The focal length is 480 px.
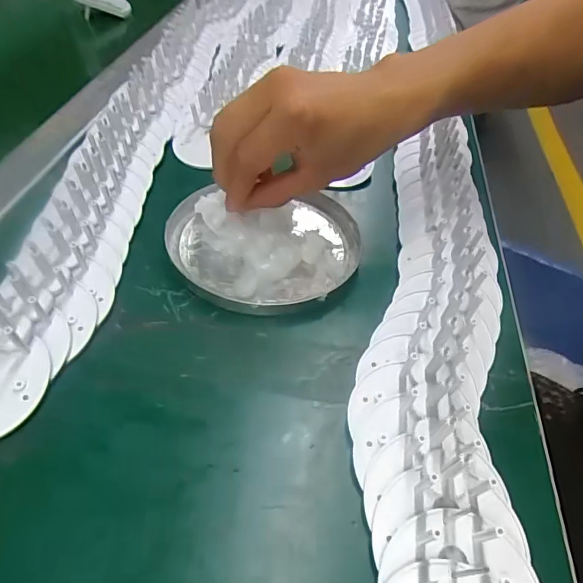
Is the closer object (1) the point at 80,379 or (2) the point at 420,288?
(1) the point at 80,379

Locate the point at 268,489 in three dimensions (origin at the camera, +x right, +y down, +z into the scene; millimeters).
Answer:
(-11, 89, 215)

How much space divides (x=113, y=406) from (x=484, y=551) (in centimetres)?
17.7

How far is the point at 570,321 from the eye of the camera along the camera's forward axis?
1041mm

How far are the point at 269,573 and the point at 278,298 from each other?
0.488 feet

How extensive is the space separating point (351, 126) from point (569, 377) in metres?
1.030

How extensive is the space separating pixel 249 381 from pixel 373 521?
9.1 centimetres

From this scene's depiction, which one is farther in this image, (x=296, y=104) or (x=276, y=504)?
(x=296, y=104)

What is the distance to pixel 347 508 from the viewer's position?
0.211 m

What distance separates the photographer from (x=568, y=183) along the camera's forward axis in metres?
0.728

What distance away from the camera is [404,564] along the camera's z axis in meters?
0.184

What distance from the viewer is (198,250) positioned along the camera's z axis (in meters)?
0.318

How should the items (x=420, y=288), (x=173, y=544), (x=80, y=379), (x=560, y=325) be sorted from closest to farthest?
1. (x=173, y=544)
2. (x=80, y=379)
3. (x=420, y=288)
4. (x=560, y=325)

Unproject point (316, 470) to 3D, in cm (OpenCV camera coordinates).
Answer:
(1.2, 8.4, 22.2)

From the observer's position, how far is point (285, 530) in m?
0.205

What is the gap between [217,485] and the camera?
0.213 meters

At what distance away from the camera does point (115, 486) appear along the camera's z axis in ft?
0.691

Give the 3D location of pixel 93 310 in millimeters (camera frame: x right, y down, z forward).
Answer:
(-111, 10, 266)

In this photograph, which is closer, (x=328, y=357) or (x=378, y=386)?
(x=378, y=386)

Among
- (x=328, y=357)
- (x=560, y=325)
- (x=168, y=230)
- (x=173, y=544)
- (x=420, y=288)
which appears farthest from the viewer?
(x=560, y=325)

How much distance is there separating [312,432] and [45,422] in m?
0.126

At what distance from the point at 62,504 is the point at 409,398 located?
163 millimetres

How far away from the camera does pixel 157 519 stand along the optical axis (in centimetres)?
20.3
